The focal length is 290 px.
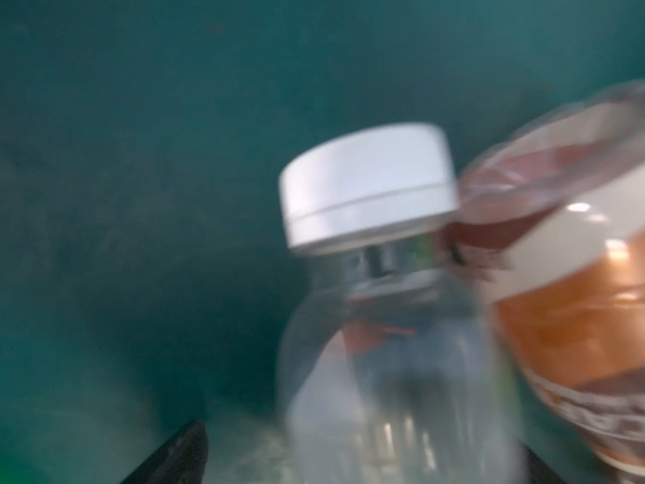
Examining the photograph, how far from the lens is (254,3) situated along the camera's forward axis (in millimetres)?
104

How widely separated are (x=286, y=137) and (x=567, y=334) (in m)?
0.099

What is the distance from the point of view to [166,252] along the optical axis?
0.102 m

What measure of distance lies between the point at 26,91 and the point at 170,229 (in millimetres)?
56

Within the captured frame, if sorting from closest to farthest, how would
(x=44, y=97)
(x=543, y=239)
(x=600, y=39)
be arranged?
(x=543, y=239), (x=44, y=97), (x=600, y=39)

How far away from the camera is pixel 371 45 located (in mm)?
108

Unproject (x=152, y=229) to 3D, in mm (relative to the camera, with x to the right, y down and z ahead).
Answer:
(-58, -4, 101)

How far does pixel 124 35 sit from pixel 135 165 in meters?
0.038

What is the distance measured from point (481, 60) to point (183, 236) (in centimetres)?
12.8

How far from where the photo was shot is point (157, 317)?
102 millimetres

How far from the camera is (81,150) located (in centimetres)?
9.9

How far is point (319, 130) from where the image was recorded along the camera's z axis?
0.350ft

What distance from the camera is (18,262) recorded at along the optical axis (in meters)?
0.097

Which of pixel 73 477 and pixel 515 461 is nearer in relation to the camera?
pixel 515 461

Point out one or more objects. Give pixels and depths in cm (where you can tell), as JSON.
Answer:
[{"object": "white cap", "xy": [371, 184]}, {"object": "brown-labelled bottle", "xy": [618, 296], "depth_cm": 5.5}]

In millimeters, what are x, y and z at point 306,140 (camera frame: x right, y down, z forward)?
(-5, -33, 106)

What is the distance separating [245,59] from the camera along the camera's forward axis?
104mm

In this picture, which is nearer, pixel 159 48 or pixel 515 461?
pixel 515 461
